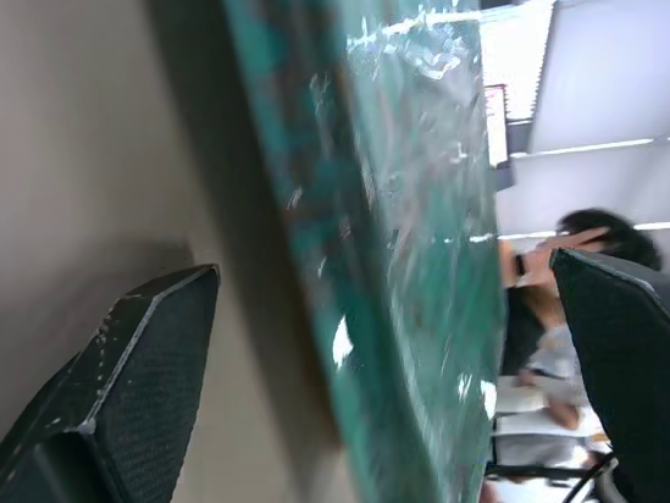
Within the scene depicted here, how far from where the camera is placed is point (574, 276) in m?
0.09

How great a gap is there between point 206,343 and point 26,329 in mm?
30

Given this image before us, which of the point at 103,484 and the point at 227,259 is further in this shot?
the point at 227,259

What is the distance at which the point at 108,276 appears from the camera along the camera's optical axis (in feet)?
0.29

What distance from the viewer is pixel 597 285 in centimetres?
8.5

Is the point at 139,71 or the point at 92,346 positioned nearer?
the point at 92,346

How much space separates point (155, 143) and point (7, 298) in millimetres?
42

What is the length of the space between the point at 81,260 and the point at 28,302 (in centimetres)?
1.2

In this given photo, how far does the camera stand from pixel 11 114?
74mm

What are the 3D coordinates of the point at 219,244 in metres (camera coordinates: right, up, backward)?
(-0.027, 0.002, -0.114)

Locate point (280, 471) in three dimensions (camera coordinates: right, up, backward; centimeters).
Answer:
(-1.5, -6.1, -13.2)

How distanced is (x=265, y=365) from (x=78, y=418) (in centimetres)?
7.1

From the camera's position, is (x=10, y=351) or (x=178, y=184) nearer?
(x=10, y=351)

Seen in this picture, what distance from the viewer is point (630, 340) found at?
0.07 metres

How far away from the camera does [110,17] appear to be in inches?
3.59

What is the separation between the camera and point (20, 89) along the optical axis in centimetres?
7.6

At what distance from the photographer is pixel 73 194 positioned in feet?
0.27

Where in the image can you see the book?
(403, 236)
